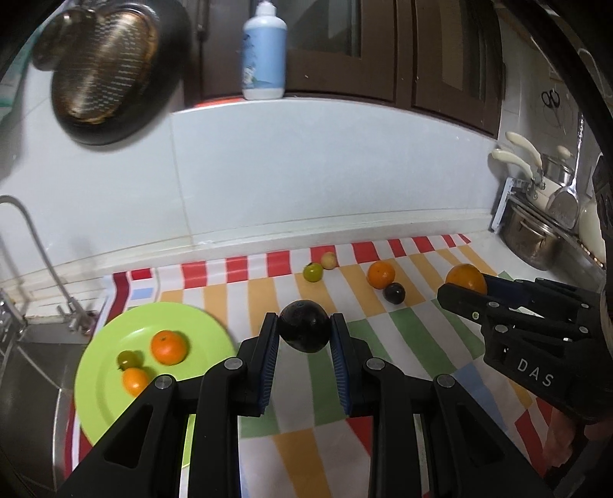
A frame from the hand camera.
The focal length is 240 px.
[request] Is the dark plum more than 10 mm in width?
a. No b. Yes
[reply] b. Yes
[request] How far is the orange at (380, 275) away from the dark fruit at (394, 293)?
a. 33 mm b. 63 mm c. 17 mm
[reply] a. 33 mm
[request] If you stretched a string from the dark plum at (305, 331) straight to the white counter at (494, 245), how long would it be?
a. 2795 mm b. 596 mm c. 1291 mm
[reply] b. 596 mm
[request] how far between the green fruit at (312, 273) and the striped cloth at (406, 337)
a. 158 mm b. 78 mm c. 38 mm d. 19 mm
[reply] a. 158 mm
[request] The orange is how far from the camera?
a. 320 mm b. 474 mm
[reply] a. 320 mm
